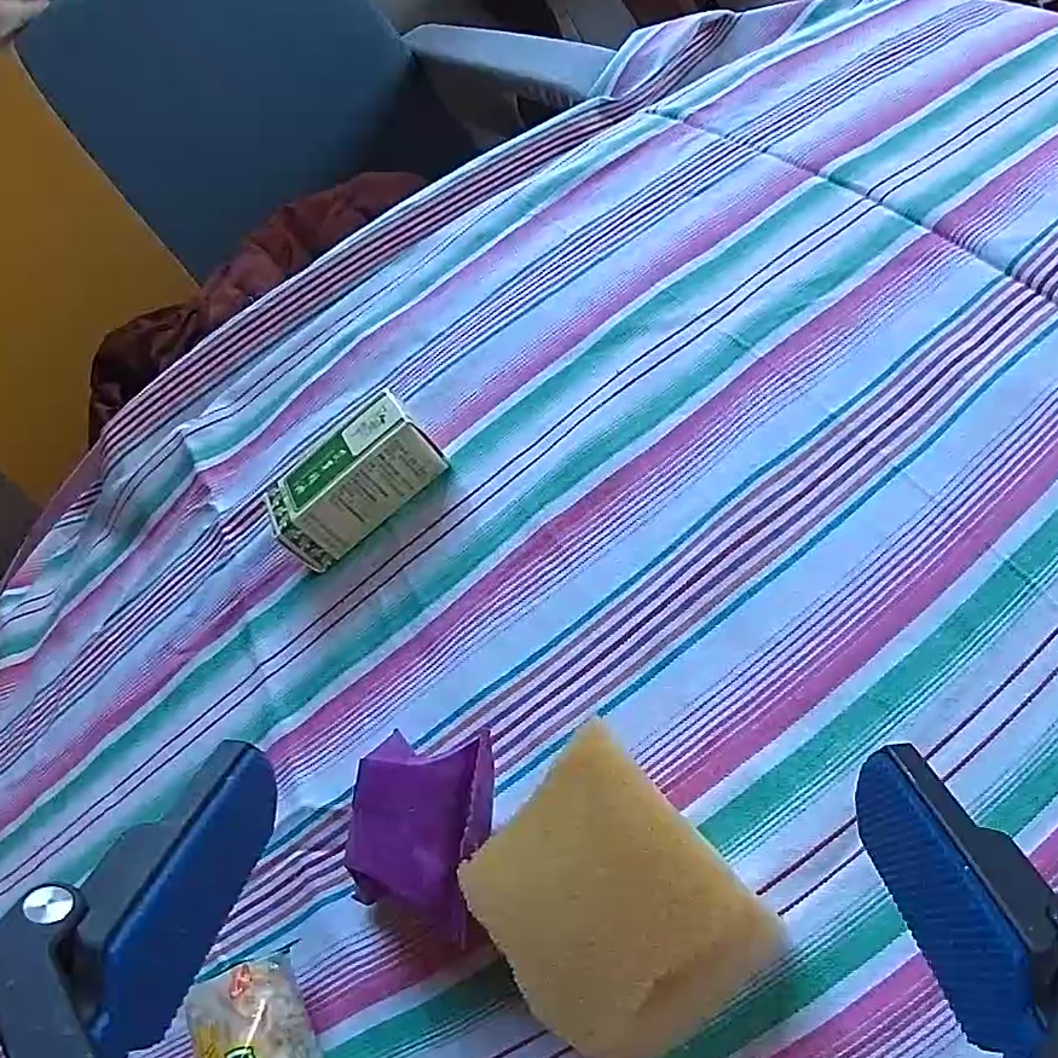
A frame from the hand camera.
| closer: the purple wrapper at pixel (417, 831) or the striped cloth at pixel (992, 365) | purple wrapper |
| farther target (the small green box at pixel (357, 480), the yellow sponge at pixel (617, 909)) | small green box |
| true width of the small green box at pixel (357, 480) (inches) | 1.7 |
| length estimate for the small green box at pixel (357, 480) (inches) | 2.8 |
